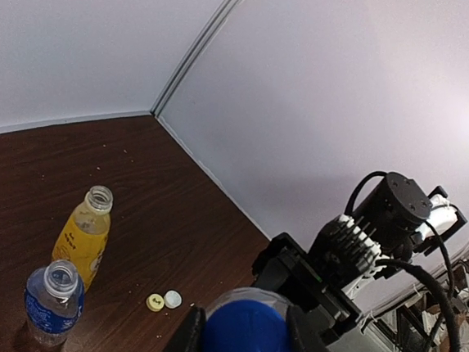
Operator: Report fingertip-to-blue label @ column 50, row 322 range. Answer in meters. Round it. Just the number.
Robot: 0.23
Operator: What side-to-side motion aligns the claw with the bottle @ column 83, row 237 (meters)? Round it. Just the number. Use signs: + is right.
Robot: -0.18
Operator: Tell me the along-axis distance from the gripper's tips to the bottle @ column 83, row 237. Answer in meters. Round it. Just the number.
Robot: 0.15
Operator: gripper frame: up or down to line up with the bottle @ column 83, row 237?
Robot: down
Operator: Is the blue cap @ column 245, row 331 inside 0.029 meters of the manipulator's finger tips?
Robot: yep
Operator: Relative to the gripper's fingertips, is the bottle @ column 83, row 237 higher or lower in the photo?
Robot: higher
